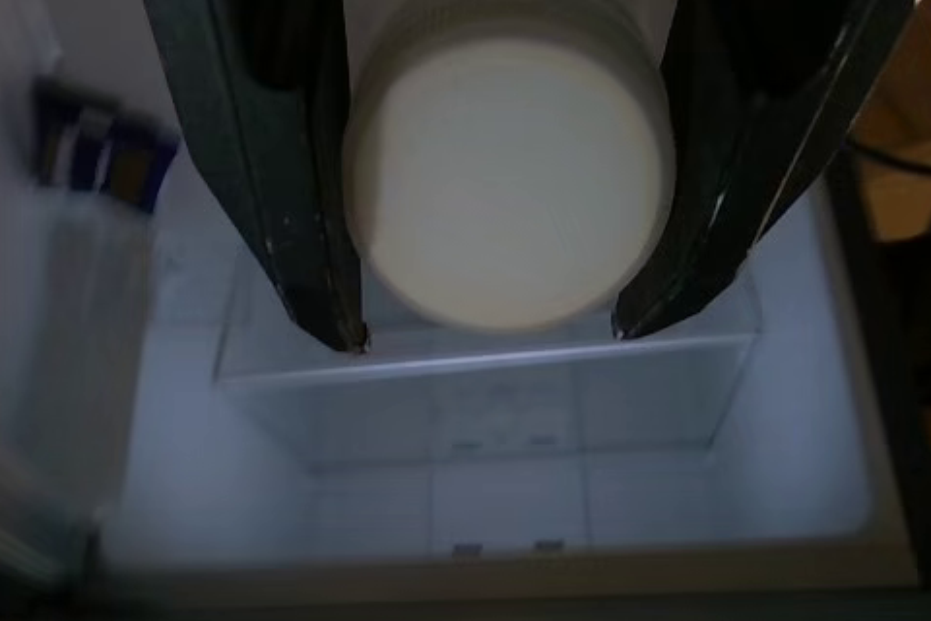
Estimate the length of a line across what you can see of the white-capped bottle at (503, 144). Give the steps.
Physical span ≈ 3.3 cm
Edges: (344, 144), (672, 144)
Apparent span = 672 − 344 = 328 px
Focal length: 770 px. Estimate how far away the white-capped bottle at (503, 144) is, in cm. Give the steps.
Distance = focal length × physical span ÷ apparent span = 770 × 3.3 ÷ 328 = 7.7 cm
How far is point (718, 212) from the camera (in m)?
0.078
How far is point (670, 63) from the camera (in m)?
0.081
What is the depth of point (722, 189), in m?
0.076
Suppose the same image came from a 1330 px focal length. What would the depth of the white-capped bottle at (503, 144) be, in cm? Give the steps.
Distance = focal length × physical span ÷ apparent span = 1330 × 3.3 ÷ 328 = 13.4 cm
